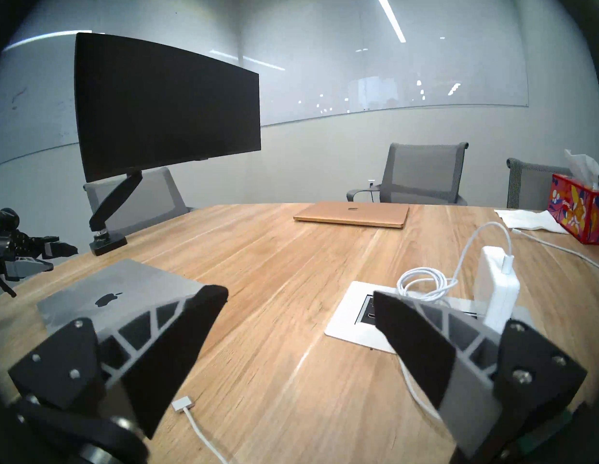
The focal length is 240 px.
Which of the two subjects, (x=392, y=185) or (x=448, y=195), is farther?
(x=392, y=185)

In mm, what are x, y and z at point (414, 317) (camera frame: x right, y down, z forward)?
(41, 31, 81)

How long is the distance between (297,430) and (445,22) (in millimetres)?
2654

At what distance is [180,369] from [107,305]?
371 mm

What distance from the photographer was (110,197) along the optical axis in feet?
1.997

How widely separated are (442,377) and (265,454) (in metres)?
0.170

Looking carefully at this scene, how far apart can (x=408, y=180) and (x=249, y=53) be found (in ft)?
7.796

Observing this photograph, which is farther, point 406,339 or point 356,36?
point 356,36

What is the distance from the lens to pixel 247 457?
0.497 feet

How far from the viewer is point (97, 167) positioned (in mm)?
484

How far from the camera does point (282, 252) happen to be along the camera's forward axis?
0.495 m

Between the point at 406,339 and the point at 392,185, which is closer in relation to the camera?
the point at 406,339

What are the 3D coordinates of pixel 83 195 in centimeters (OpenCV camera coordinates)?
(-153.0, -25.8, 142.3)

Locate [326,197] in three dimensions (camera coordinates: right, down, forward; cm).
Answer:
(29.1, -38.6, 255.6)

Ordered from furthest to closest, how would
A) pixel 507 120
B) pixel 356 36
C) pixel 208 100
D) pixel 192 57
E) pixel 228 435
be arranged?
pixel 356 36, pixel 507 120, pixel 208 100, pixel 192 57, pixel 228 435

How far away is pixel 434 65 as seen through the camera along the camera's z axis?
172.1 centimetres

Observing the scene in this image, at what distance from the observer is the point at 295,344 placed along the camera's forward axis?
0.856ft

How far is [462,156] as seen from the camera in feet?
3.262

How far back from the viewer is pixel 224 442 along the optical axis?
0.535 feet

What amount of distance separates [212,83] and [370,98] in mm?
1752

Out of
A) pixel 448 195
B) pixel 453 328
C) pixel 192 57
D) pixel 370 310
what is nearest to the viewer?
pixel 453 328

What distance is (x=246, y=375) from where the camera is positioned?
0.747 ft

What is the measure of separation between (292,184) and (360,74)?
1.291m
